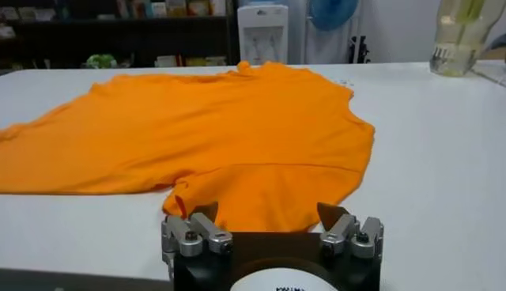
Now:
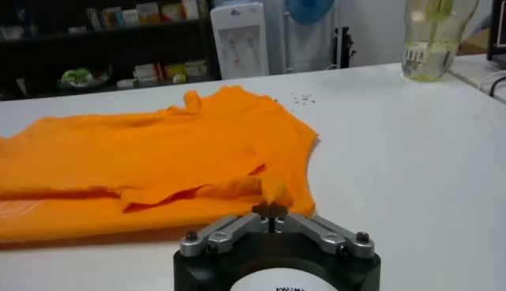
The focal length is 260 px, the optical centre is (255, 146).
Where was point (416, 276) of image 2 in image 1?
[457, 194]
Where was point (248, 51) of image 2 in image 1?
[269, 50]
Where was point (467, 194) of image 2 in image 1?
[493, 150]
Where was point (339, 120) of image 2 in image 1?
[377, 99]
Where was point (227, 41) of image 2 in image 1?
[250, 39]
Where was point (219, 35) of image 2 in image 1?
[243, 33]
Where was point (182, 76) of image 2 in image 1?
hidden
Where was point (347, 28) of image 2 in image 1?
[364, 37]
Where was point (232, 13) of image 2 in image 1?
[259, 12]
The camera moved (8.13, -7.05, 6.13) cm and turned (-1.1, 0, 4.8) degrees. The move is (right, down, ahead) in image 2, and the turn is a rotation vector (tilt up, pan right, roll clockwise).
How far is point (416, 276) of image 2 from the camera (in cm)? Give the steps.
Match in image 1: (457, 194)
Lens distortion: small
Without the rotation = (457, 194) rotated by (1.1, 0, -4.8) degrees = (460, 172)
Parallax in y = 172 - 276 = -104 px
Pixels from centre = 172 - 146 = 26 px
Depth = (focal length * move down - pixels from centre * move ahead) / parallax = (260 * (-7.05) - 26 * 6.13) / (-104) = (-1833 - 159.38) / (-104) = -1992.38 / (-104) = 19.2 cm
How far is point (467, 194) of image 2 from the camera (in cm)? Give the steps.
Match in image 1: (493, 150)
Lens distortion: small
Without the rotation = (493, 150) rotated by (1.1, 0, -4.8) degrees = (492, 125)
Parallax in y = 125 - 194 = -69 px
Pixels from centre = 125 - 146 = -21 px
Depth = (focal length * move down - pixels from centre * move ahead) / parallax = (260 * (-7.05) - (-21) * 6.13) / (-69) = (-1833 - (-128.73)) / (-69) = -1704.27 / (-69) = 24.7 cm
